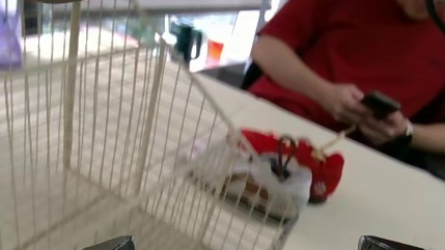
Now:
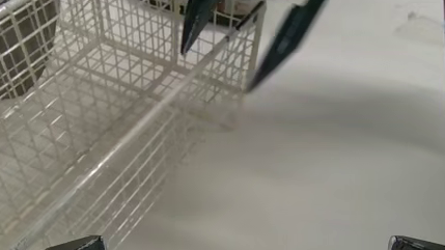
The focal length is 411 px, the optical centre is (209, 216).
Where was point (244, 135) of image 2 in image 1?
out of view
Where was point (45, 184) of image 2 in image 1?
out of view
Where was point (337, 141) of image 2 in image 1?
out of view
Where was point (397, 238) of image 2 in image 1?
on the gripper
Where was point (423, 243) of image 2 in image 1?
on the gripper
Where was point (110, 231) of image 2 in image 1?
out of view
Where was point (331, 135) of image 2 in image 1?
out of view
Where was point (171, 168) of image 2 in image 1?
out of view
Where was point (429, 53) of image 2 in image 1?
out of view
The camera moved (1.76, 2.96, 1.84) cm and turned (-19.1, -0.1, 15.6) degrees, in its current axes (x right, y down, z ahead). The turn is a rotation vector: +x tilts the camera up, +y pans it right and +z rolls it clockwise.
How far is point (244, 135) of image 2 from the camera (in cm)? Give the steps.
In image 1: out of view, so can't triangulate
Depth ≈ 32.3 cm
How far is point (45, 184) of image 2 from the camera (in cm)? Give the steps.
In image 1: out of view, so can't triangulate
Depth ≈ 28.1 cm
